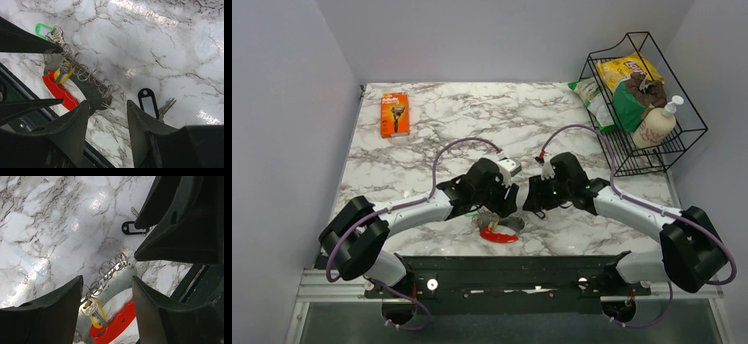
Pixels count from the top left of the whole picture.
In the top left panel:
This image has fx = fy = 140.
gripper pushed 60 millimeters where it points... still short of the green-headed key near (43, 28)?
yes

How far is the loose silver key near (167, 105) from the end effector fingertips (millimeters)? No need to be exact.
80 millimeters

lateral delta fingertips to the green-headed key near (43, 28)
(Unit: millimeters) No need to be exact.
116 millimeters left

